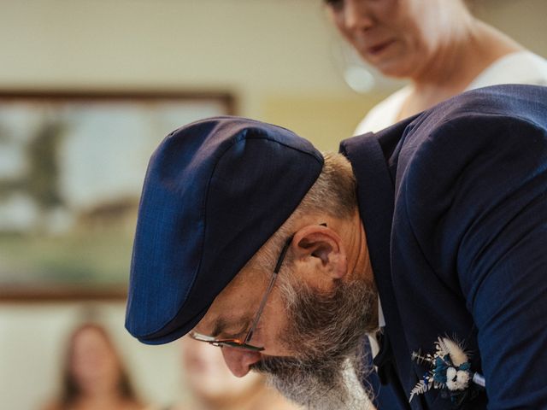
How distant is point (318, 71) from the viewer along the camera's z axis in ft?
33.1

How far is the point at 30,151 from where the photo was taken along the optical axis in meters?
9.62

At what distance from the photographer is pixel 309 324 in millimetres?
2787

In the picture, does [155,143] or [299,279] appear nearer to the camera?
[299,279]

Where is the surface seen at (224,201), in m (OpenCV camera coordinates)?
(-0.07, -0.01, 2.46)

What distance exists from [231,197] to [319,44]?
25.4 ft

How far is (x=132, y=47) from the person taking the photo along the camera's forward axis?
32.3 feet

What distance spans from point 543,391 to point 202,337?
0.88m

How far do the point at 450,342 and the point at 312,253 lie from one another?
1.01 ft

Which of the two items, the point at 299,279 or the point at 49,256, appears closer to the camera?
the point at 299,279

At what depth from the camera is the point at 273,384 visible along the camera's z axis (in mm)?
3137

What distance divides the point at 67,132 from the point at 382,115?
5.40 m

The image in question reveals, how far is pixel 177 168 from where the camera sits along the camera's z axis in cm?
255

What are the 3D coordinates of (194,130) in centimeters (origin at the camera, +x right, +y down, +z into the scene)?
(-12, -12, 261)

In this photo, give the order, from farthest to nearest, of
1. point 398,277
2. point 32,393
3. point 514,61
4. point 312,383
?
point 32,393, point 514,61, point 312,383, point 398,277

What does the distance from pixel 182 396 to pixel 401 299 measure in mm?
5631

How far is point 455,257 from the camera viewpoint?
2.32 metres

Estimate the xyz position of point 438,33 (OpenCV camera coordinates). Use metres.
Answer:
(0.38, -0.39, 3.89)

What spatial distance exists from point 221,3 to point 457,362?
7663mm

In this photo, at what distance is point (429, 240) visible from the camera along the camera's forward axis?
235cm

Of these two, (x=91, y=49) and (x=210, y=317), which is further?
(x=91, y=49)

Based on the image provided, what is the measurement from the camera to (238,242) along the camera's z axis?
252 centimetres

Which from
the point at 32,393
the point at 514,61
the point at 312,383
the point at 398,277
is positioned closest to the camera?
the point at 398,277
